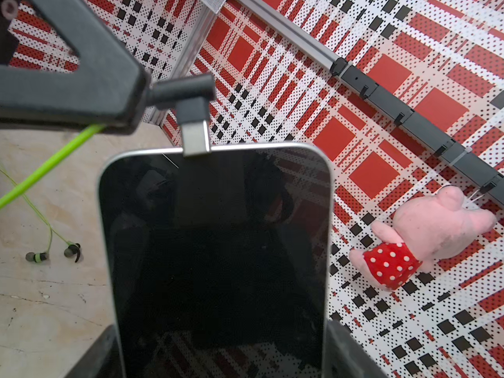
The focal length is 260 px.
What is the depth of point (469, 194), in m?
0.456
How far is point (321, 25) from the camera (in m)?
0.624
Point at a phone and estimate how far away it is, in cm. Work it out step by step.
Pixel: (216, 224)
Edges: (113, 296), (325, 288)
Size in pixels = √((325 − 113)² + (296 − 288)²) = 212 px
Physical size ≈ 6.7 cm
Distance = focal length × physical size / size in pixels = 260 × 6.7 / 212 = 8.2 cm
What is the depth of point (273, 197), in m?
0.080
